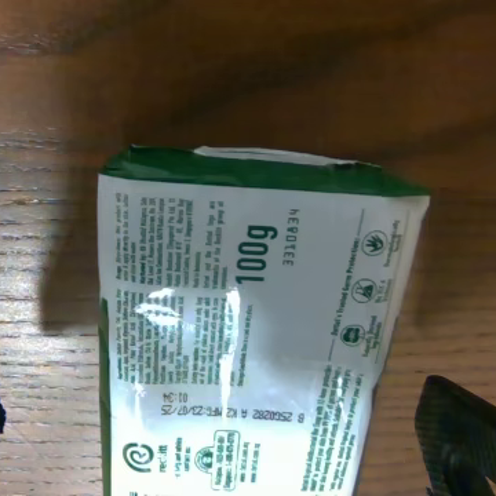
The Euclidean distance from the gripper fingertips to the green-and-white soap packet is 2.4 centimetres.
